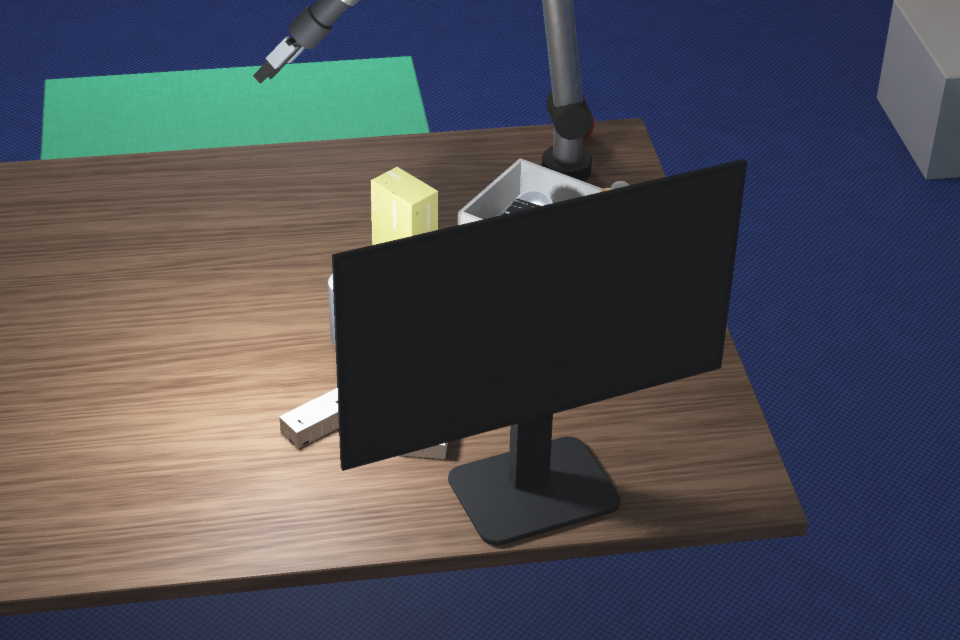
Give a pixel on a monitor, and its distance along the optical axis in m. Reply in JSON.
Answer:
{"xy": [533, 335], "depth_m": 2.539}

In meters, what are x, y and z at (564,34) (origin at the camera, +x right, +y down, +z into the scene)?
(0.145, -0.488, 3.180)

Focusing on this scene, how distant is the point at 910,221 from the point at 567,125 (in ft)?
5.521

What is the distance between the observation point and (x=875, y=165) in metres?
4.880

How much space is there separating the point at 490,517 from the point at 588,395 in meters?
0.227

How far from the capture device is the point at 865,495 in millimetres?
3902

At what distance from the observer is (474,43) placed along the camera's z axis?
5340mm

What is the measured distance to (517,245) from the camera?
95.66 inches

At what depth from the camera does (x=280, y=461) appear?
2777 mm

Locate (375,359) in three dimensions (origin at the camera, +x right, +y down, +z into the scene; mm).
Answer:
(-138, 52, 2449)

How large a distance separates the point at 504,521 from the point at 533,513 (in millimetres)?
45

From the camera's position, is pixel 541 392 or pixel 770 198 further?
pixel 770 198

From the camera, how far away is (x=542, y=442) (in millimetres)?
2688

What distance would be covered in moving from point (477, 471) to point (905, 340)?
1.854 m

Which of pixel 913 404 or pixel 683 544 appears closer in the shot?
pixel 683 544

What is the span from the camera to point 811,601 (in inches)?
144.26

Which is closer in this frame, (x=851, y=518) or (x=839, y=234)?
(x=851, y=518)

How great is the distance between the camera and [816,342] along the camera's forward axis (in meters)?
4.298
